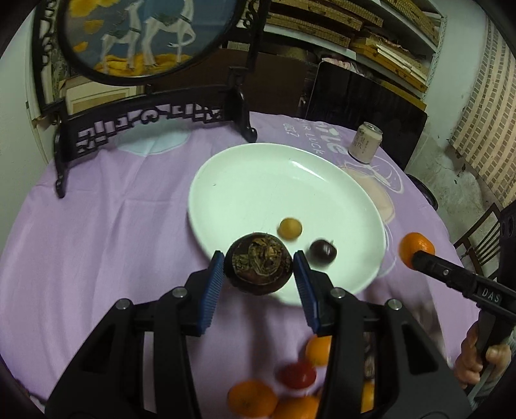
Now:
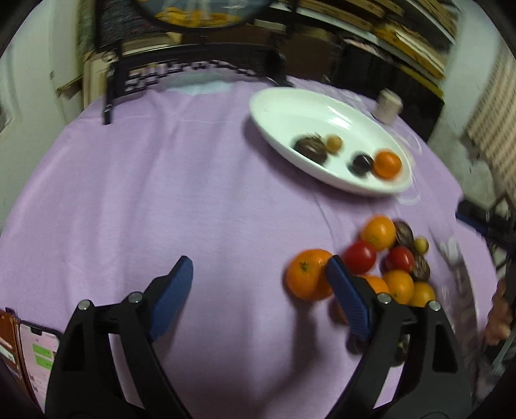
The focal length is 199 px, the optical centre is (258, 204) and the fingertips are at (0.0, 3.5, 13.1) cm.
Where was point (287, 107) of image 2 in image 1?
[242, 173]
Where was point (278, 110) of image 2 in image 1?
[230, 180]
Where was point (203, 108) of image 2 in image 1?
[151, 178]
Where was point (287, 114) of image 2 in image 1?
[241, 183]
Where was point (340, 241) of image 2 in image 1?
[282, 355]
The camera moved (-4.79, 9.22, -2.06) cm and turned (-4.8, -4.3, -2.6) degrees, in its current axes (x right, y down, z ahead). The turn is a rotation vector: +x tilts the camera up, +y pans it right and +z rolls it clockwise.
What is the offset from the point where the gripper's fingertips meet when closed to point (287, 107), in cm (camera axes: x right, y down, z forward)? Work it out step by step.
Match in image 1: (242, 173)
Lens distortion: too large to triangulate
Depth: about 30.6 cm
Right of the camera: about 5.0 cm
Down from the camera: about -16.3 cm
From the fingertips = (right, down, depth) - fingertips = (5.0, -16.3, 30.6) - (0.0, 3.5, 13.1) = (5.0, -19.8, 17.5) cm
Would the fingertips close on that exact spot? no
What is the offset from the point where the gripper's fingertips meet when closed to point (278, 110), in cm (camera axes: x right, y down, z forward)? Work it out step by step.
Match in image 1: (230, 180)
Lens distortion: too large to triangulate
Depth: about 29.3 cm
Right of the camera: about 3.2 cm
Down from the camera: about -15.0 cm
From the fingertips = (right, down, depth) - fingertips = (3.2, -15.0, 29.3) - (0.0, 3.5, 13.1) = (3.2, -18.5, 16.2) cm
Would the fingertips close on that exact spot? no
